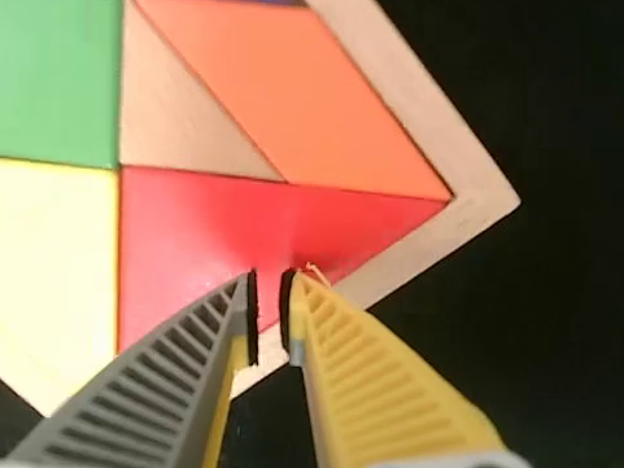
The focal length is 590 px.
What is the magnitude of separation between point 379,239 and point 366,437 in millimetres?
54

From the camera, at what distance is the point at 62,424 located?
8.3cm

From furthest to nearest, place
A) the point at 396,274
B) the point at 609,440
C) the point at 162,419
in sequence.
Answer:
the point at 609,440 > the point at 396,274 > the point at 162,419

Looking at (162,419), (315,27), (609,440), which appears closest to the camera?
(162,419)

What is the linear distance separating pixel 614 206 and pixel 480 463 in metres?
0.08

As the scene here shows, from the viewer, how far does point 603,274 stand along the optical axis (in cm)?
13.8

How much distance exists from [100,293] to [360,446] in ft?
0.26

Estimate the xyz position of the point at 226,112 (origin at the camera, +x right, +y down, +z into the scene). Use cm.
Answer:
(-1.8, -2.5, 11.9)

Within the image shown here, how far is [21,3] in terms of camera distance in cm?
11.1

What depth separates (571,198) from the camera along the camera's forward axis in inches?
5.15

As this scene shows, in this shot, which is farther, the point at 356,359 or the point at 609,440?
the point at 609,440

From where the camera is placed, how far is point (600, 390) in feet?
0.50

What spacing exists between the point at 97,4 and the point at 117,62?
1.1 cm

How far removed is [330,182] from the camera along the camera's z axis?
0.411ft

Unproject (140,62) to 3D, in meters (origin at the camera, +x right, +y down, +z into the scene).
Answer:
(-0.034, -0.034, 0.115)

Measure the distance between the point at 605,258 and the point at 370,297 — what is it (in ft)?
0.17

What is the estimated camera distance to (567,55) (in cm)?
11.9

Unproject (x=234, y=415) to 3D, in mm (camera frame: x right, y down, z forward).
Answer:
(-20, 47, 154)

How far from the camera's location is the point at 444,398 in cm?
9.0

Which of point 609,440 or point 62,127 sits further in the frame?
point 609,440

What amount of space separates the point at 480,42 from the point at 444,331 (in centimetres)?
6.7

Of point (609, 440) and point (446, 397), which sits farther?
point (609, 440)

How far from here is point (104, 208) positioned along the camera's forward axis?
127 mm
